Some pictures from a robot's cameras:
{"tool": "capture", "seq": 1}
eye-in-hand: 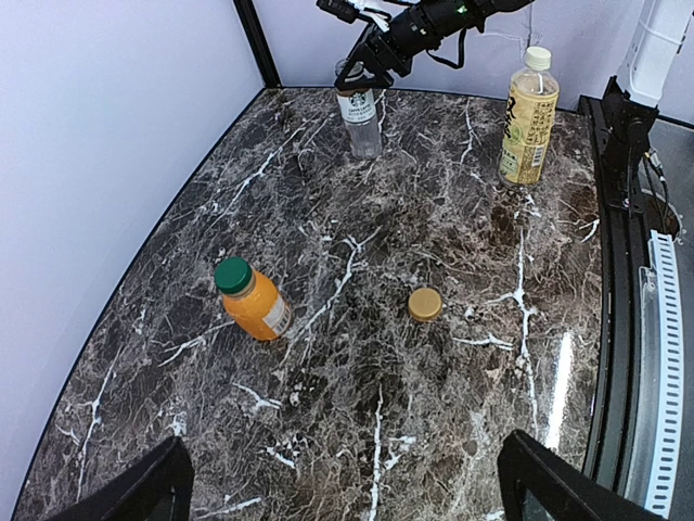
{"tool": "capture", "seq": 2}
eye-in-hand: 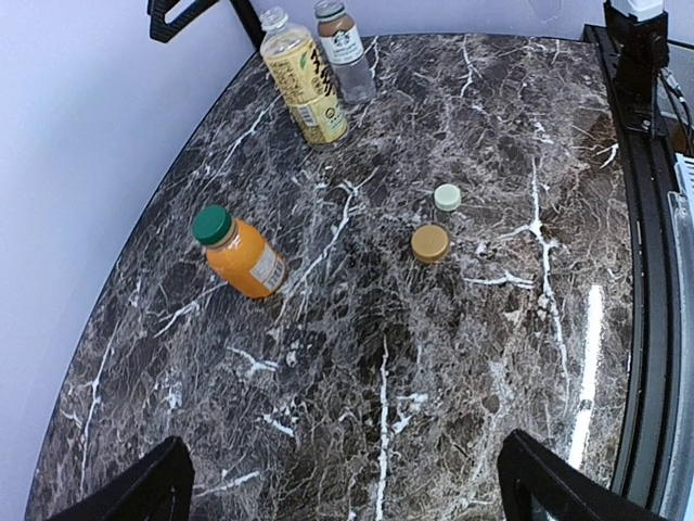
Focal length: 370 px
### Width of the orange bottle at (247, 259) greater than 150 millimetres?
No

